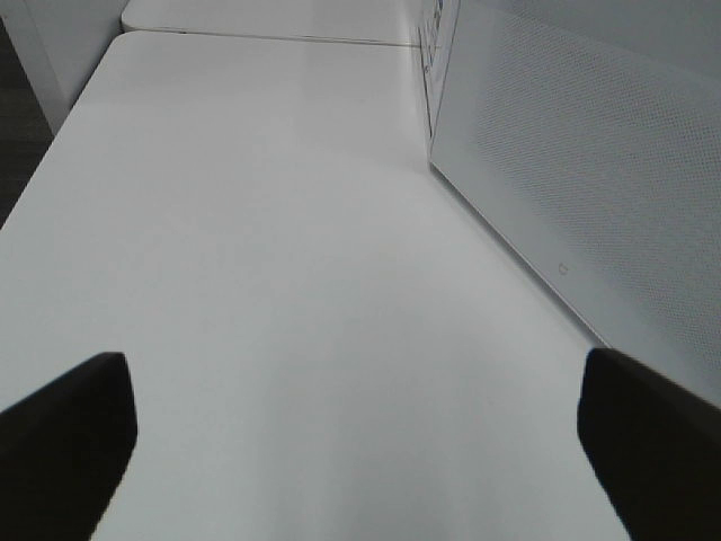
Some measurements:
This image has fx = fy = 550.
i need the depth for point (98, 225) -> Approximately 17.6 in.
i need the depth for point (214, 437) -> Approximately 13.2 in.
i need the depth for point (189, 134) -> Approximately 21.0 in.
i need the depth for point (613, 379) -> Approximately 4.3 in.
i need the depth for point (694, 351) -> Approximately 12.5 in.
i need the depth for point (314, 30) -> Approximately 26.7 in.
